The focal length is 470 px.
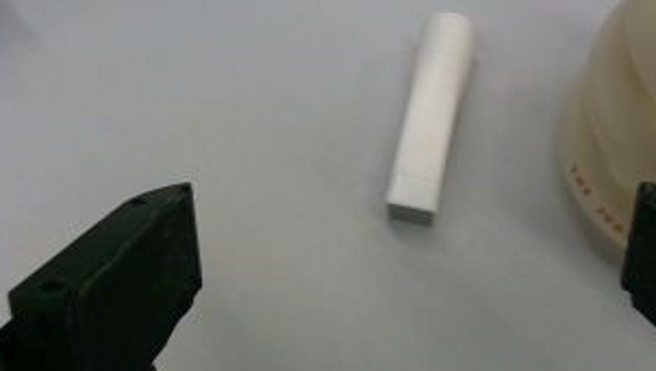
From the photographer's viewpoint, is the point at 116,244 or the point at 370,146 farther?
the point at 370,146

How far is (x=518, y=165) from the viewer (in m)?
0.188

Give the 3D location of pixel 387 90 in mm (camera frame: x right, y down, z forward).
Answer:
(28, -44, 212)

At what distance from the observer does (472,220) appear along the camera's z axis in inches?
7.17

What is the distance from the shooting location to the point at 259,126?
215 mm

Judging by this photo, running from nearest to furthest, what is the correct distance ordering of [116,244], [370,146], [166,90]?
[116,244] → [370,146] → [166,90]

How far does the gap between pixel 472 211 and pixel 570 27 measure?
10.6 centimetres

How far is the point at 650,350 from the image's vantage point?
154mm

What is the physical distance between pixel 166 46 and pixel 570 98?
191 mm

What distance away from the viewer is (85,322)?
0.064 meters

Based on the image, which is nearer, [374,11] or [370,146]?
[370,146]

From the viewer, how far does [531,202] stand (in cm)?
18.1

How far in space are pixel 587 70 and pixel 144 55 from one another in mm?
203

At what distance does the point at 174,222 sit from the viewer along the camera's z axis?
3.45 inches

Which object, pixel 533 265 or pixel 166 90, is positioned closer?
pixel 533 265

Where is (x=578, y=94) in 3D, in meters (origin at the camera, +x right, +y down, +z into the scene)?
(0.092, -0.033, 0.165)

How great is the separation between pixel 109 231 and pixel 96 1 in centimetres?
23.3

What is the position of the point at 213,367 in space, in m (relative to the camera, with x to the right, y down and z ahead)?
(-0.041, 0.066, 0.176)

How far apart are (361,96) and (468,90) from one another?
48 millimetres

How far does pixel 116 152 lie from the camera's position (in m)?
0.220

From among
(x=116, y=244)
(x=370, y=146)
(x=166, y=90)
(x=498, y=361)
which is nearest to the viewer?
(x=116, y=244)

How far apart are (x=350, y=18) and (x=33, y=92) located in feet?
0.529

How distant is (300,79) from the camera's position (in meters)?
0.222
